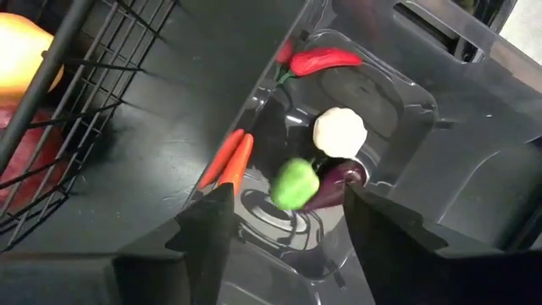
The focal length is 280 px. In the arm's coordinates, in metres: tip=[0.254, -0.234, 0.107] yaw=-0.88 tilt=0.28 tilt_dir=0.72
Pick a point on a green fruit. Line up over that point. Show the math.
Green fruit: pixel (296, 183)
Spot straight below the gripper: (285, 167)
Gap right in the picture ≈ 0.007 m
Gap up in the picture ≈ -0.010 m
Picture right, in the arm's axes = (cos(yaw), sin(yaw)) = (cos(-0.88), sin(-0.88)) = (0.637, -0.771)
Picture up, in the arm's axes = (-sin(yaw), cos(yaw)) = (0.771, 0.637)
Move = gap right × picture right + gap up × picture up = 0.007 × (0.637, -0.771) + (-0.010) × (0.771, 0.637) = (-0.003, -0.012) m
Goal = tip + move = (0.254, -0.234) + (-0.003, -0.012) = (0.251, -0.246) m
Distance to move = √((-0.003)² + (-0.012)²) = 0.012 m
Already lined up (within 0.02 m)? 0.012 < 0.02, so yes
